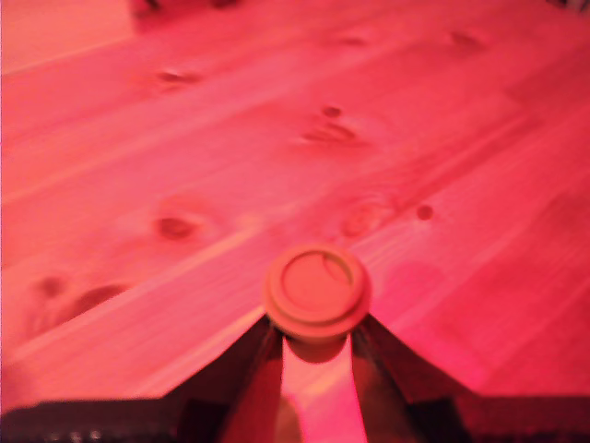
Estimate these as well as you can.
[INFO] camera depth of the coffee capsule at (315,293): 110 mm
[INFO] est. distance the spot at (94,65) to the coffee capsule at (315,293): 312 mm
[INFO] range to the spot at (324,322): 104 mm
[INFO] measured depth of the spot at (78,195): 248 mm
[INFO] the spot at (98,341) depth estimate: 194 mm
